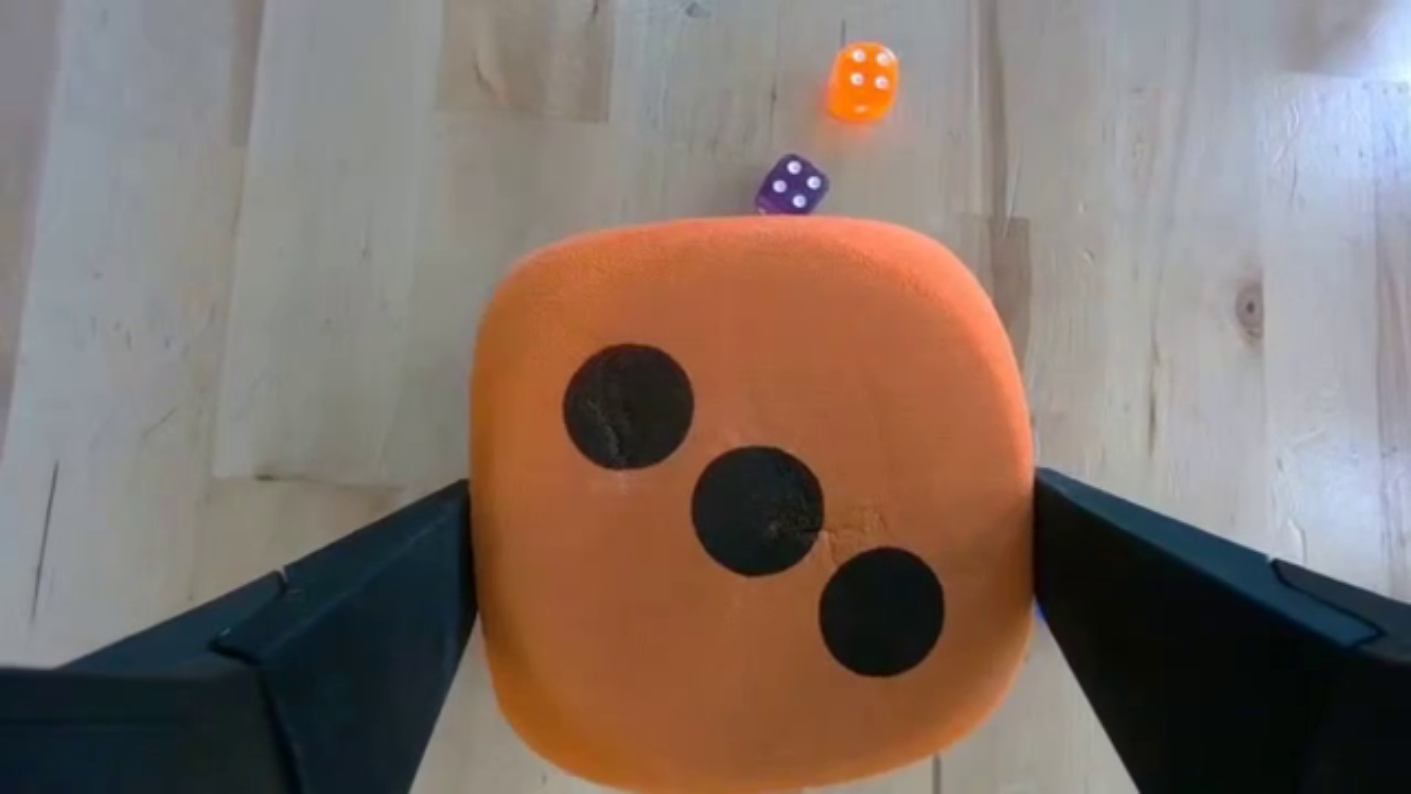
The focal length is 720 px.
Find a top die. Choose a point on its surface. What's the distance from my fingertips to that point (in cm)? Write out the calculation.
Where the fingertips would meet: pixel (772, 513), depth ≈ 10.9 cm
Top die: pixel (865, 76), depth ≈ 17.2 cm
Ahead = object depth - fingertip depth = 17.2 - 10.9 = 6.3 cm
Right of the fingertips ≈ 2.9 cm
Down from the fingertips ≈ -9.4 cm
Distance = sqrt(ahead^2 + right^2 + down^2) = sqrt(6.3^2 + 2.9^2 + (-9.4)^2) = 11.7 cm
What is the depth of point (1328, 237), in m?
0.191
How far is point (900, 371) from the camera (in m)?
0.099
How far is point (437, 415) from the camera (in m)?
0.172
